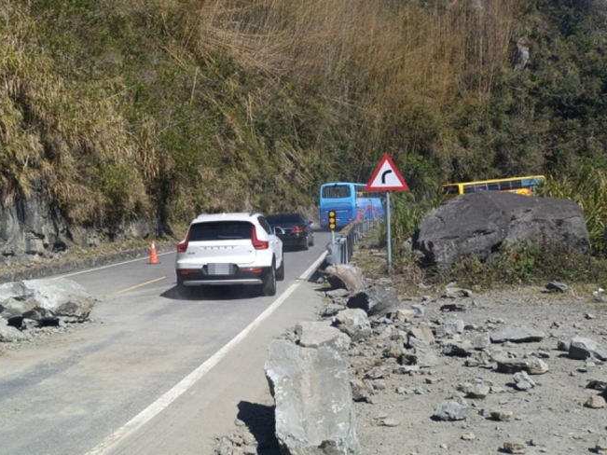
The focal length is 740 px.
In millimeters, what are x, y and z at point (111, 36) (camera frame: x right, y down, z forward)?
(-8716, -8652, 33151)

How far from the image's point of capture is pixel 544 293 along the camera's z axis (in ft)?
44.0

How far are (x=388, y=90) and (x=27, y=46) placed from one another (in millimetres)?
30390

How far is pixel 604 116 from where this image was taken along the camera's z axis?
48.9 metres

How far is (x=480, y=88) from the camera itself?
5251 cm

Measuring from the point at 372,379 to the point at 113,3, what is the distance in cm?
3211

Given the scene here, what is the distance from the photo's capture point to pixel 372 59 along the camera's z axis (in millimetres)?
50013

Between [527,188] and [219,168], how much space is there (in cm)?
1515

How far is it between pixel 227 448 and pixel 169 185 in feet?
87.4

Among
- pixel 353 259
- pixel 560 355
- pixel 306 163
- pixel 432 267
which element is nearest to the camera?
pixel 560 355

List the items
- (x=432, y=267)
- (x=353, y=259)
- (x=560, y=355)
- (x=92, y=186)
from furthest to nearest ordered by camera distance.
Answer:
(x=92, y=186) > (x=353, y=259) > (x=432, y=267) > (x=560, y=355)

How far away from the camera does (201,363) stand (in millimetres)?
8709

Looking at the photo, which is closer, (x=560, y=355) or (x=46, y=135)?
(x=560, y=355)

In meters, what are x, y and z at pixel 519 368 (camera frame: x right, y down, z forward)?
(2.19, 1.43, 7.52)

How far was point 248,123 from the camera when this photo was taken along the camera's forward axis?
4202 cm

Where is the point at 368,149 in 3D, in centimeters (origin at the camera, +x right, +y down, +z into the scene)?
(441, -527, 5004)

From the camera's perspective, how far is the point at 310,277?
1794 centimetres

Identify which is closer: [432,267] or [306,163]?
[432,267]

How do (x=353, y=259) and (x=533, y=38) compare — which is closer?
(x=353, y=259)

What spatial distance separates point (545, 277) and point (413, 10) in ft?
141

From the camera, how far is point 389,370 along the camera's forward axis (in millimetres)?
7998

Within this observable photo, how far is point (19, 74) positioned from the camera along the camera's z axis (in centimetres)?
2110

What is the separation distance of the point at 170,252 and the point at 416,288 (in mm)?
15340
